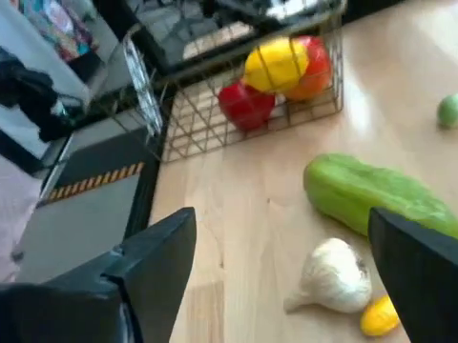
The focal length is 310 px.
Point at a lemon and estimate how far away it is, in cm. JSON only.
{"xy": [277, 61], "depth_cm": 31.8}
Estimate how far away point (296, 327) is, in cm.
22.7
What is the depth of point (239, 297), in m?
0.258
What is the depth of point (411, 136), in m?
0.301
